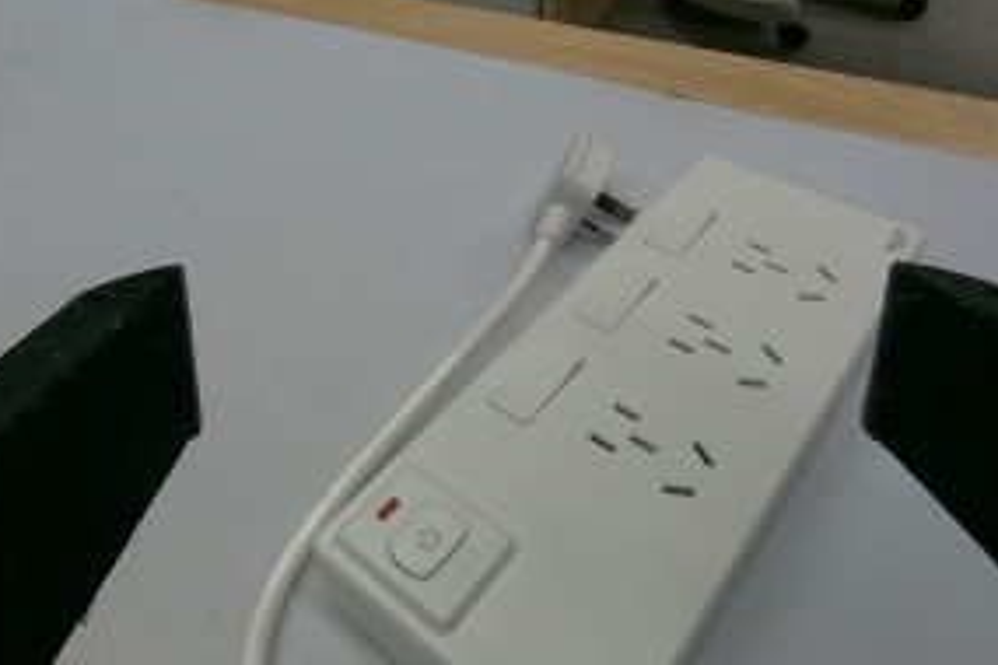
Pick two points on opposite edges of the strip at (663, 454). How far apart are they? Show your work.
True span ~ 8.6 cm
Edges: (534, 326), (752, 543)
Apparent span = sqrt((752 - 534)**2 + (543 - 326)**2) = 308 px
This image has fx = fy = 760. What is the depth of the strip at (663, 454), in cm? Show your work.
Distance from the camera = focal length * true span / apparent span = 760 * 8.6 / 308 = 21.2 cm
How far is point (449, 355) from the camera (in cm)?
24.4
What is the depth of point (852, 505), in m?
0.215
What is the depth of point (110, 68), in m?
0.448
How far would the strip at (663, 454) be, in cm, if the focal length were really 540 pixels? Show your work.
Distance from the camera = focal length * true span / apparent span = 540 * 8.6 / 308 = 15.1 cm
